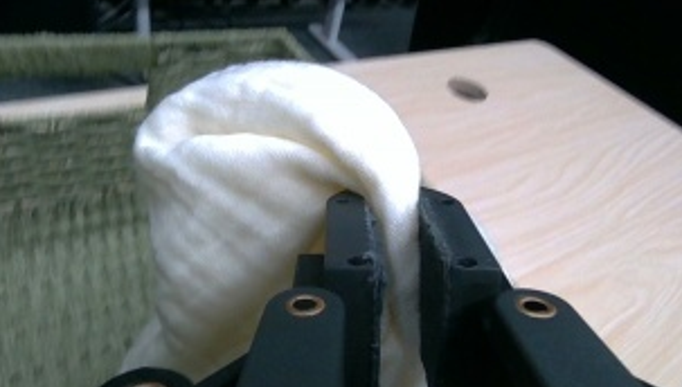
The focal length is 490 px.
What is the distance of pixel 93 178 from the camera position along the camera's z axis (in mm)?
323

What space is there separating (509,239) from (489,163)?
0.101 metres

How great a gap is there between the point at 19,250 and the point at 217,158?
243mm

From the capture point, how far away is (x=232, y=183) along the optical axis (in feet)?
0.378

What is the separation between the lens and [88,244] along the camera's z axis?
0.304 m

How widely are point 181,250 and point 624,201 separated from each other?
1.548ft

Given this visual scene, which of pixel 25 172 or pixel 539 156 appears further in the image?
pixel 539 156

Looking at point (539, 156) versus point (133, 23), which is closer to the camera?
point (539, 156)

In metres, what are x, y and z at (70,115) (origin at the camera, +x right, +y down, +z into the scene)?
(-0.160, -0.046, 0.290)

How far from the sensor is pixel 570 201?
0.453 m

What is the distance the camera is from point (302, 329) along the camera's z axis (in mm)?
66

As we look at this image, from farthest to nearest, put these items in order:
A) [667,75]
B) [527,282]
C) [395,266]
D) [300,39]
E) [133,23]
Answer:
[300,39], [133,23], [667,75], [527,282], [395,266]

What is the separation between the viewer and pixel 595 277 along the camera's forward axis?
0.384 meters

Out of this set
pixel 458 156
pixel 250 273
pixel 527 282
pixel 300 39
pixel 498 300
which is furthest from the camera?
pixel 300 39

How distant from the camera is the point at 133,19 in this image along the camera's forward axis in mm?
1616

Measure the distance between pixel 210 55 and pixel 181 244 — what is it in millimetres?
209

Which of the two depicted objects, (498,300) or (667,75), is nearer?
(498,300)

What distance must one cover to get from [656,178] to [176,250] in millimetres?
545

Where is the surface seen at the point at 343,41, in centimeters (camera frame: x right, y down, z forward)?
(1.0, -65.5, 211.6)

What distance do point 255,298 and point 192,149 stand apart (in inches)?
1.55

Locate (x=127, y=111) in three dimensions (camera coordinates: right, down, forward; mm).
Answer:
(-133, -51, 305)

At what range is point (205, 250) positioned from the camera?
12.1cm

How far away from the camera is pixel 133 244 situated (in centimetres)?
31.0
